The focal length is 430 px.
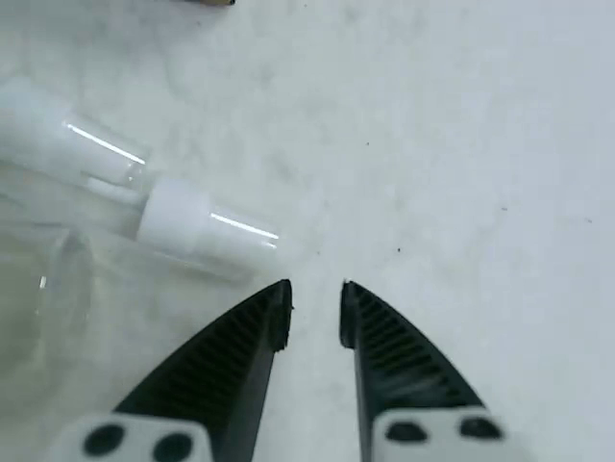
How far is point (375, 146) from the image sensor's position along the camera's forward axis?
170mm

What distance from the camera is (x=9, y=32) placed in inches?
5.60

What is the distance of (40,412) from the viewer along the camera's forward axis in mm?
127

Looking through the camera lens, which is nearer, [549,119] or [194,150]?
[194,150]

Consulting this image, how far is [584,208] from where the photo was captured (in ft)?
0.632

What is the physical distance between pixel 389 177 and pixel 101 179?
0.337 feet

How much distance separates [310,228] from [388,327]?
5.9 centimetres

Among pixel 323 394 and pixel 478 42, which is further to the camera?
pixel 478 42

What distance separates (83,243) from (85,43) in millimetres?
69

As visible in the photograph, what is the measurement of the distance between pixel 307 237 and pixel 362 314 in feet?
0.161

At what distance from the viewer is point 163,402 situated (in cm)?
8.4

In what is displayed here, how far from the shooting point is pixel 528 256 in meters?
0.181

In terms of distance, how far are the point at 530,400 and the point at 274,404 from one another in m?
0.103

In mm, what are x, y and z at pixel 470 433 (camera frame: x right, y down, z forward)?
(27, 35, 75)

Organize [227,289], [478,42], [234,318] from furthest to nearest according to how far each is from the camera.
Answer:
[478,42]
[227,289]
[234,318]

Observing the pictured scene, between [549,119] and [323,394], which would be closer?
[323,394]

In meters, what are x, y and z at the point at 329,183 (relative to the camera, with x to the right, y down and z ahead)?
(0.005, -0.018, 0.162)

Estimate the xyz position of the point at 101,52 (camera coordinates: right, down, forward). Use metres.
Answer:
(-0.073, -0.061, 0.149)

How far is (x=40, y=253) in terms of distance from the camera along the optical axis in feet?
0.440

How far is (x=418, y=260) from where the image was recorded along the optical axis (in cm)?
16.7

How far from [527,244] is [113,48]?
6.89 inches

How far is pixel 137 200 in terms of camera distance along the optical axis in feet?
0.473

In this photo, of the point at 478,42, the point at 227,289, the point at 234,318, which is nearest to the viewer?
the point at 234,318
